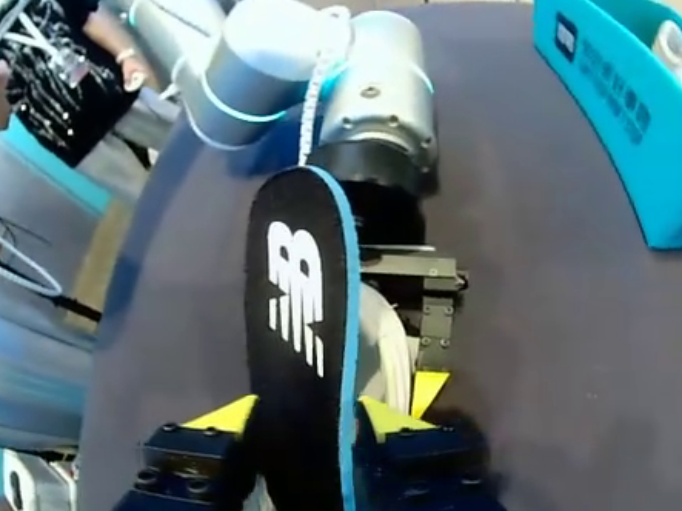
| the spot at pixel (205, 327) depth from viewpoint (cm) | 29.4 |
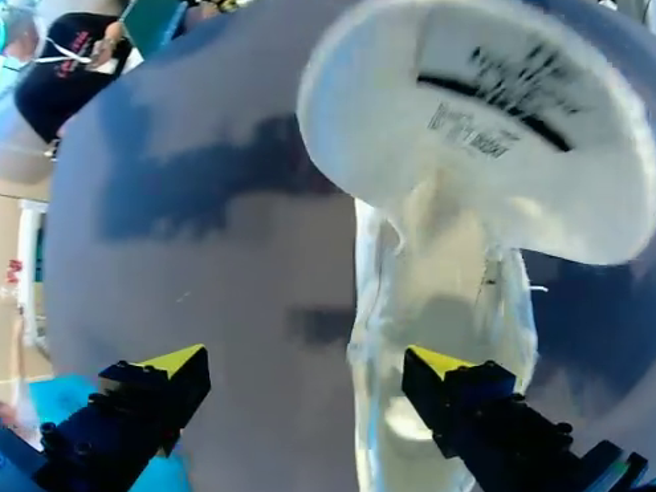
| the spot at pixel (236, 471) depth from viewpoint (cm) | 22.7 |
